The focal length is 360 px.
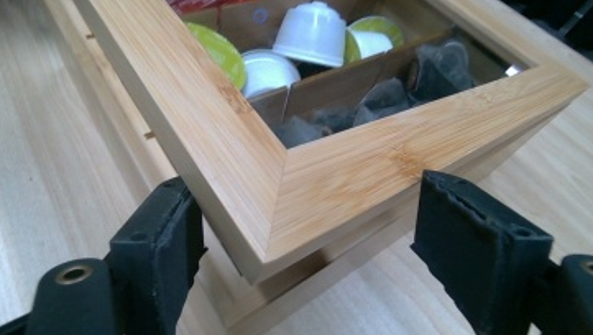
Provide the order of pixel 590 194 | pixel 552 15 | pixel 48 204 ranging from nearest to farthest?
pixel 48 204 < pixel 590 194 < pixel 552 15

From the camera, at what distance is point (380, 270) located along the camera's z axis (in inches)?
8.20

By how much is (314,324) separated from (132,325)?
135mm

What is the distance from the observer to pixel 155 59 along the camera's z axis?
9.9cm

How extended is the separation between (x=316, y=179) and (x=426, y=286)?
15.4cm

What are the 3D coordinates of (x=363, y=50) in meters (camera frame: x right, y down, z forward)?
(0.041, -0.071, 0.220)

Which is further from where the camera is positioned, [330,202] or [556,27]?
[556,27]

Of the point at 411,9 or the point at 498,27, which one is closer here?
the point at 498,27

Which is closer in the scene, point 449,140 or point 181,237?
point 181,237

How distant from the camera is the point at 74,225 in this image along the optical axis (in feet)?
0.602

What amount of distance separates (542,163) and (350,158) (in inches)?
10.53

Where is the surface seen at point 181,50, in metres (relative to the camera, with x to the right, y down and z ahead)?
(-0.035, -0.036, 0.107)

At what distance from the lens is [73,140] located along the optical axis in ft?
0.698

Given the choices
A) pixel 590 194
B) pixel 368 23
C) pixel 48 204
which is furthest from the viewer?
pixel 590 194

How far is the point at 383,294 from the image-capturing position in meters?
0.200

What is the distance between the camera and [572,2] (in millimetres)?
1757

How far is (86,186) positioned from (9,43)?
0.470ft

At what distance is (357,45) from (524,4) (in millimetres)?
2144

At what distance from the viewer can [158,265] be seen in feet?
0.205

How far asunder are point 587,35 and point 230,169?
7.297 ft

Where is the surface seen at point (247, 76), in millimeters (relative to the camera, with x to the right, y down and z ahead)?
(-27, -49, 191)

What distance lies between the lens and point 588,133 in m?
0.328

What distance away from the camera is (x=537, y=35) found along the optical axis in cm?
41.7
